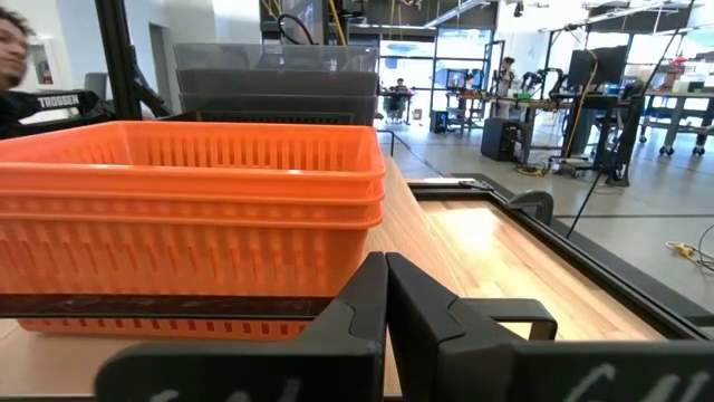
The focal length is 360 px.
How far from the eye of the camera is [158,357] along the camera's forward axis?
36 millimetres

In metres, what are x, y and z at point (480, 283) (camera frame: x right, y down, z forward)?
(0.162, 0.103, 0.469)

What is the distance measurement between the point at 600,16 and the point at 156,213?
21.549 feet

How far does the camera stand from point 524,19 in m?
5.265

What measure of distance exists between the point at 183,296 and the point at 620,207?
4.404 metres

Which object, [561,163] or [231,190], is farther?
[561,163]

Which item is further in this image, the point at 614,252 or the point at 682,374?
the point at 614,252

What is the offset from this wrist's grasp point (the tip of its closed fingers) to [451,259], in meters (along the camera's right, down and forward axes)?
(0.129, 0.063, 0.414)

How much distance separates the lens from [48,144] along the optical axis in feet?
0.543

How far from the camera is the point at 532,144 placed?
18.109 feet

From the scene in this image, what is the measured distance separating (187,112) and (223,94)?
0.116 feet

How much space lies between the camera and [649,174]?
4837 millimetres

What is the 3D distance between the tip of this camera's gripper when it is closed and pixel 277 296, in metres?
0.054

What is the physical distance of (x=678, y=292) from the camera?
83.45 inches

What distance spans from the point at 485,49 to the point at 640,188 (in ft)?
9.118

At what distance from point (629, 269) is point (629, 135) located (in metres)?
2.973

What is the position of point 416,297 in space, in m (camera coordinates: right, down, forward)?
(0.014, 0.020, 0.079)

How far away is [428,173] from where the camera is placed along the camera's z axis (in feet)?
14.670

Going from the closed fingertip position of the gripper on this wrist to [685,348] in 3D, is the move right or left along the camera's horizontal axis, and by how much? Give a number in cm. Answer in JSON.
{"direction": "right", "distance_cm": 2.3}

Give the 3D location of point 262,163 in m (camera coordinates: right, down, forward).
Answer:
(-0.060, -0.026, 0.240)

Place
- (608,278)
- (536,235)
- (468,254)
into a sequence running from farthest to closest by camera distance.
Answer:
(536,235), (468,254), (608,278)

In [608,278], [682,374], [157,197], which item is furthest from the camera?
[608,278]

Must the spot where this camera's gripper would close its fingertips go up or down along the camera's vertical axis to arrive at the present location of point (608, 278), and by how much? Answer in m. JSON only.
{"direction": "down", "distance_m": 0.077}

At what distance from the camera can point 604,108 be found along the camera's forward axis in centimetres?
467.9

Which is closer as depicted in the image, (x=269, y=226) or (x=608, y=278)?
(x=269, y=226)

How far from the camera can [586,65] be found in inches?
187.59

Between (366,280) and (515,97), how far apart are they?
590.7cm
